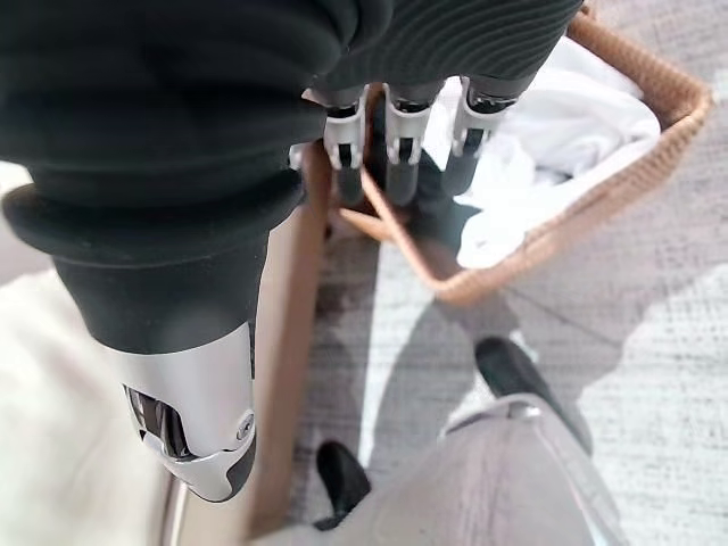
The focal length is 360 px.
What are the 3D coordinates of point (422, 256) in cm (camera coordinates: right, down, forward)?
(8.7, -3.9, 41.2)

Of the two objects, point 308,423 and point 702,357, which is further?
point 308,423

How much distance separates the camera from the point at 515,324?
1.832ft

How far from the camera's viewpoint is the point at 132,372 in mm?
75

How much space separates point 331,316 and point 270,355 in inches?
9.14

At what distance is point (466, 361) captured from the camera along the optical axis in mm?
575

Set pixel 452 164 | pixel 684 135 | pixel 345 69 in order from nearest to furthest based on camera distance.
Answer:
pixel 345 69 < pixel 452 164 < pixel 684 135

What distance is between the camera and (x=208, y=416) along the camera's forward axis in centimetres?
8.4

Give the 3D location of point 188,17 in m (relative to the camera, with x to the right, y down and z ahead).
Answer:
(-0.019, -0.032, 0.043)

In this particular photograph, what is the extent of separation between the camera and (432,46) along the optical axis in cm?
8.5

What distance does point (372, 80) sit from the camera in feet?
0.329

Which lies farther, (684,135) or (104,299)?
(684,135)

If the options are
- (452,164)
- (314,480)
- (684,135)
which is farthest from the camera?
(314,480)

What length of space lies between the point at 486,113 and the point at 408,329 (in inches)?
20.24

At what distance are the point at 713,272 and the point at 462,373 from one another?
1.182 ft

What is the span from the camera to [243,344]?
0.086 metres

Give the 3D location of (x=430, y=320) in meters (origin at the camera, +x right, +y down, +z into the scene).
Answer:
(0.143, 0.051, 0.614)

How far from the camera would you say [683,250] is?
49.8 cm

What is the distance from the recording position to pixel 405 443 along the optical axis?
1.914ft

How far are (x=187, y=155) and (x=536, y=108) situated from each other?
0.397 metres

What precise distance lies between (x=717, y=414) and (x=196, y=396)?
2.059 ft

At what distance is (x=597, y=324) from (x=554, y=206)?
26.7cm

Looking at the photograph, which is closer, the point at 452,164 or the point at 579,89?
the point at 452,164
